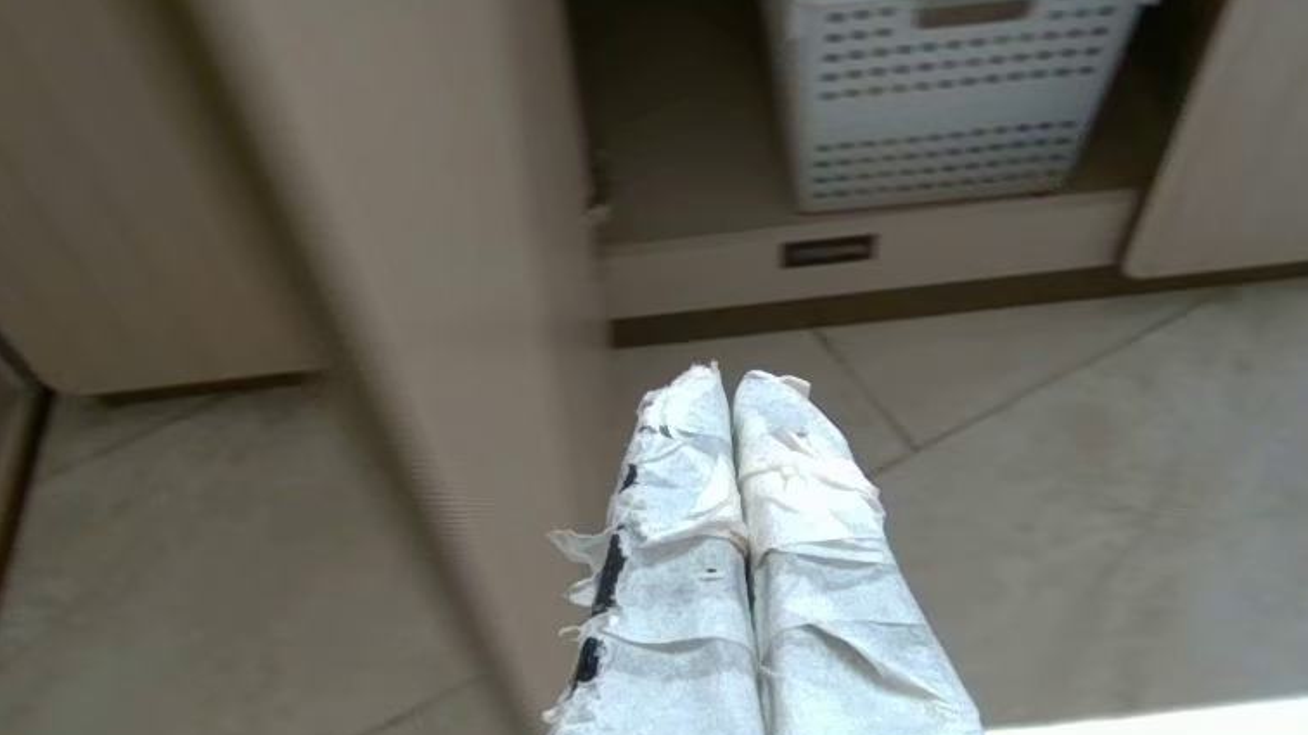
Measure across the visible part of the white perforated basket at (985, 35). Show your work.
Real span ≈ 24.1 cm
Opposite edges: (774, 71), (1139, 9)
Apparent span = sqrt((1139 - 774)^2 + (71 - 9)^2) = 370 px
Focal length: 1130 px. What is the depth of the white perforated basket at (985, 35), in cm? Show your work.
Distance = focal length * real span / apparent span = 1130 * 24.1 / 370 = 73.6 cm
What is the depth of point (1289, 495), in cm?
80.1
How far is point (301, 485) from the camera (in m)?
0.872
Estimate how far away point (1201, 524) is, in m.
0.796
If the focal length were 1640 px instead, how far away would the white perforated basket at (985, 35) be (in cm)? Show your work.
Distance = focal length * real span / apparent span = 1640 * 24.1 / 370 = 106.8 cm
